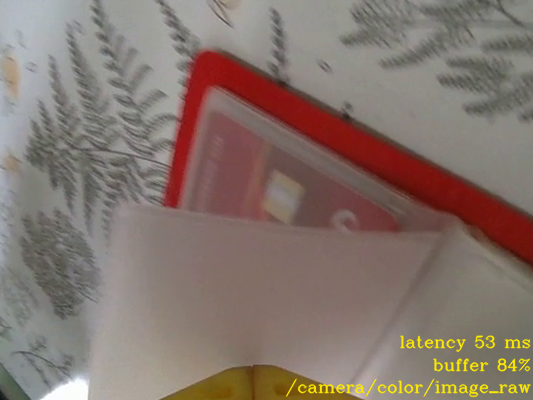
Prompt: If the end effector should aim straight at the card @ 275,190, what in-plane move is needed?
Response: right 6 millimetres, up 26 millimetres

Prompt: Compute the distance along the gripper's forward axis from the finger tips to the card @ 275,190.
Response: ~38 millimetres

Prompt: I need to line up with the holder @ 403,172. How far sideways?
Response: right 30 millimetres

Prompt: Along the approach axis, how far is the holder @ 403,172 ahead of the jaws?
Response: ~20 millimetres

